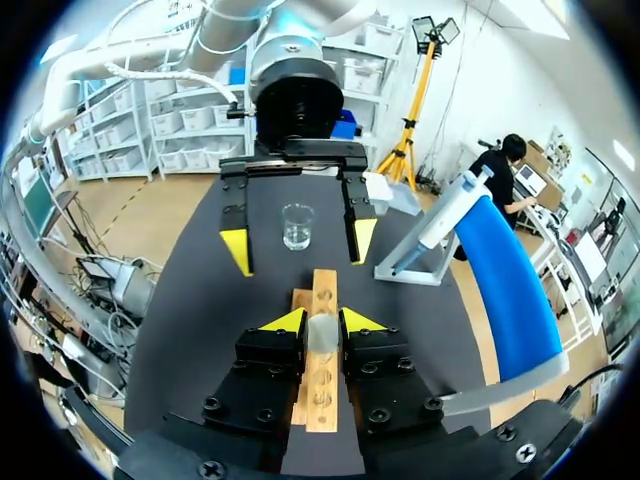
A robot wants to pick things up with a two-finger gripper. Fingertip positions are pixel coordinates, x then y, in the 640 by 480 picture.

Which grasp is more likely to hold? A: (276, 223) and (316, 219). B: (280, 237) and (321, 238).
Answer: A

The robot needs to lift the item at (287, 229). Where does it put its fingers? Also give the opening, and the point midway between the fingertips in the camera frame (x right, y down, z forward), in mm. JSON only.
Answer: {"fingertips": [[277, 224], [316, 225]], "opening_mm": 82, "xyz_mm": [-56, -18, 443]}

